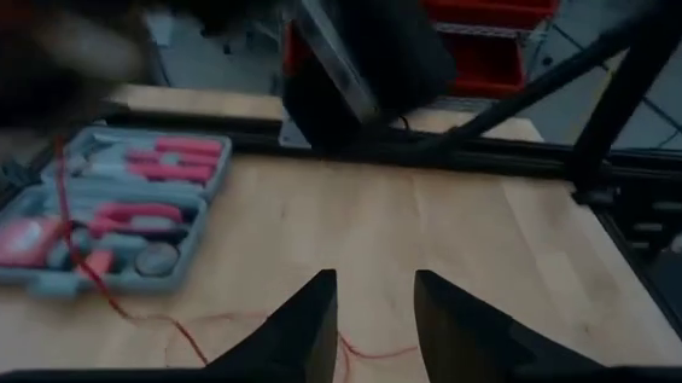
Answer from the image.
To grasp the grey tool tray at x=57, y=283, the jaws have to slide left.
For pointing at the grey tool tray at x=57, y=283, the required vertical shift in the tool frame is down.
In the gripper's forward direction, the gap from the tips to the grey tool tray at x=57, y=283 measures 21.2cm.
